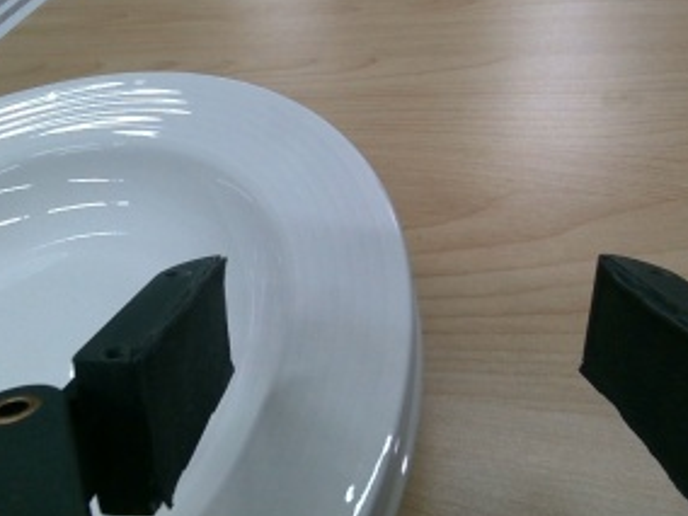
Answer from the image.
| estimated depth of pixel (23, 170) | 18 cm |
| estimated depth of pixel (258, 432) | 10 cm |
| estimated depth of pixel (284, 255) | 13 cm |
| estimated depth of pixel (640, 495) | 13 cm |
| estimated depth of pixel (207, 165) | 16 cm |
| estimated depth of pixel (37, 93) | 19 cm |
